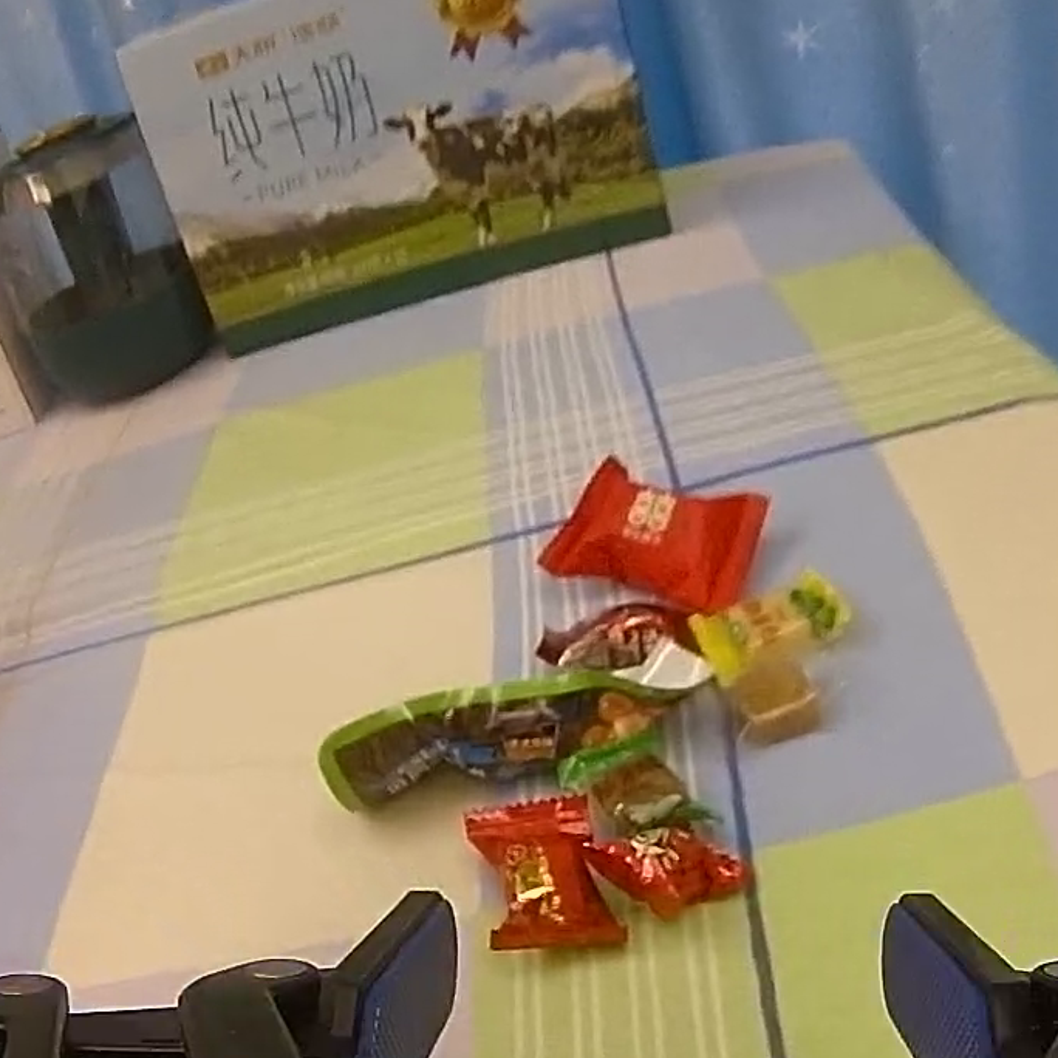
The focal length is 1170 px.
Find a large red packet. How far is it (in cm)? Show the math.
Position in the image: (673, 543)
Edges: (572, 511), (753, 560)
Span in pixels = sqrt((753 - 572)^2 + (560 - 511)^2) = 188 px
Real span ≈ 6.4 cm
Distance from the camera = focal length * real span / span in pixels = 1170 * 6.4 / 188 = 39.8 cm
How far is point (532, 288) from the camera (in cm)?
62.4
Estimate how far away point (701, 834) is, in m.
0.31
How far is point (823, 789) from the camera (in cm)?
31.4
